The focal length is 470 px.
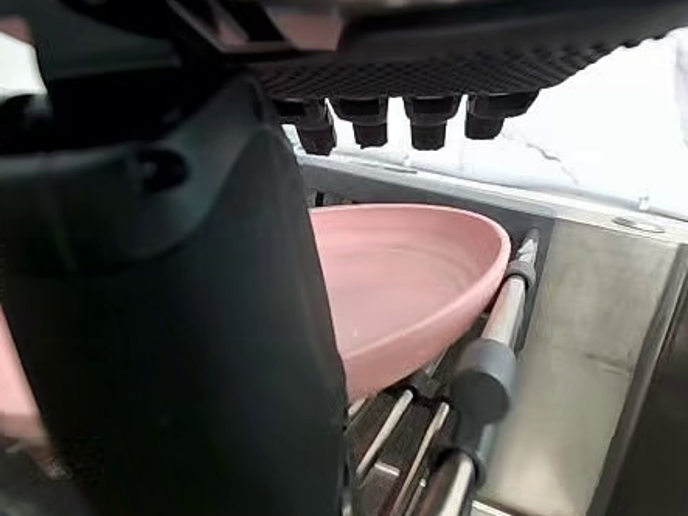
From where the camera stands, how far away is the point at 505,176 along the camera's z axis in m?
0.40

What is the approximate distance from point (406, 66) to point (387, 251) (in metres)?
0.20

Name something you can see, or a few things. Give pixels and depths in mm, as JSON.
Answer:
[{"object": "plate", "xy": [404, 268], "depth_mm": 241}]

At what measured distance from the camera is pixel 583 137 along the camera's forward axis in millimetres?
367

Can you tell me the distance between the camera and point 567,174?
1.241 ft

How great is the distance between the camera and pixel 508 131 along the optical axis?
39.5 cm

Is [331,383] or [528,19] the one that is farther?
[331,383]

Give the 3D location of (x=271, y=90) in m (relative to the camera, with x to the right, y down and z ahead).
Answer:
(-0.010, -0.023, 0.066)

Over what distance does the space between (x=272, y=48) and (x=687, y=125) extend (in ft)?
1.30

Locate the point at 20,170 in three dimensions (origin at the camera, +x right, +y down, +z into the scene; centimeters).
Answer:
(-2.7, -0.8, 4.3)

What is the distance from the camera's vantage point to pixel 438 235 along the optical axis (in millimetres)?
240

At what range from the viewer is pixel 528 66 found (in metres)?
0.06

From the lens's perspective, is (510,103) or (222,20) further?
(510,103)

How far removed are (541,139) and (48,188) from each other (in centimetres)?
40.5

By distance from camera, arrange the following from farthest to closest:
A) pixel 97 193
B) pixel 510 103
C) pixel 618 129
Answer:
pixel 618 129
pixel 510 103
pixel 97 193

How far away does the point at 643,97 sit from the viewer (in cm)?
33.8

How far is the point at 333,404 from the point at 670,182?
0.39 metres

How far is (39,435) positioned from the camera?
0.11 metres
